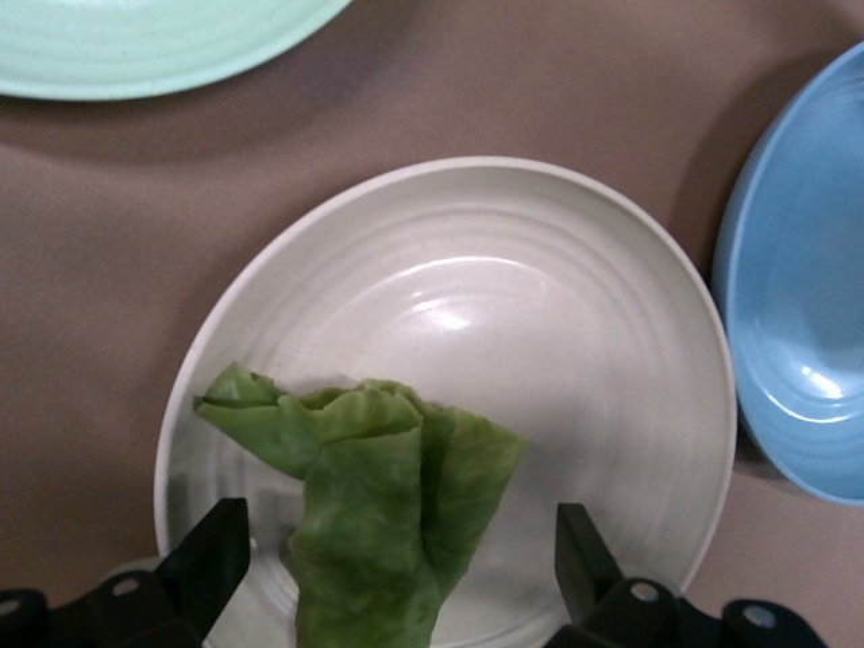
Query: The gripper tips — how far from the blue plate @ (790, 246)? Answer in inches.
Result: About 7.5 inches
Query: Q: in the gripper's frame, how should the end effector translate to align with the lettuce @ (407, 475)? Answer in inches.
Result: 0.1 inches right, 0.9 inches up
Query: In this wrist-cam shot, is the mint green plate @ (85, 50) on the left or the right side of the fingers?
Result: Left
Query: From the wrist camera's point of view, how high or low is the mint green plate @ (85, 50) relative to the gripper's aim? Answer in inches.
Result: 5.2 inches up
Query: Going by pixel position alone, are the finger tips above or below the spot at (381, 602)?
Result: Above
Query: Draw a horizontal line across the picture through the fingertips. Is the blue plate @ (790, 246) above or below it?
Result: Above
